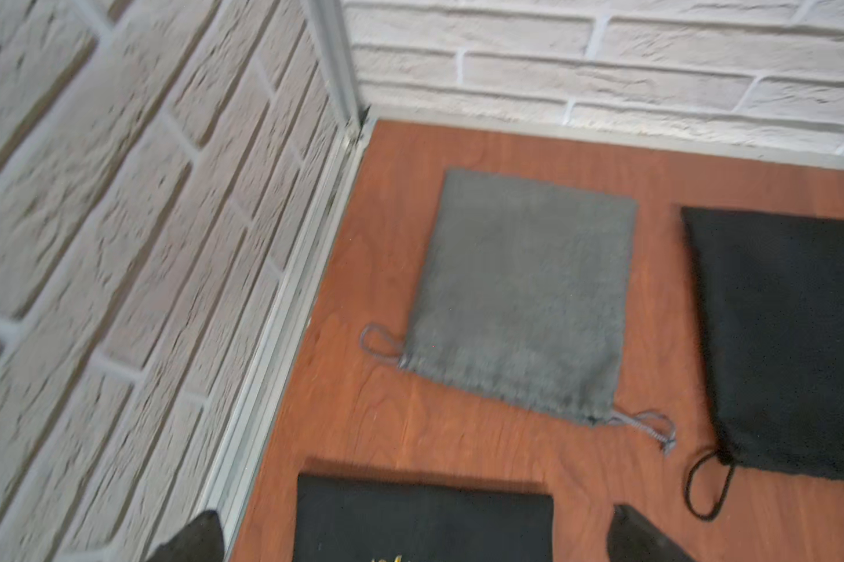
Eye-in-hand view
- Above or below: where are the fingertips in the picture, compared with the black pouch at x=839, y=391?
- The fingertips appear below the black pouch at x=839, y=391 in the picture.
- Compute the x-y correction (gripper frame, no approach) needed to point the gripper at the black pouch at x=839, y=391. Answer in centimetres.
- It's 35.7 centimetres right and 12.7 centimetres down in the gripper's frame.
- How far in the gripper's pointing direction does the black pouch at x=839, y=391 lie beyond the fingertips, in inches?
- 7.8 inches along the approach axis.
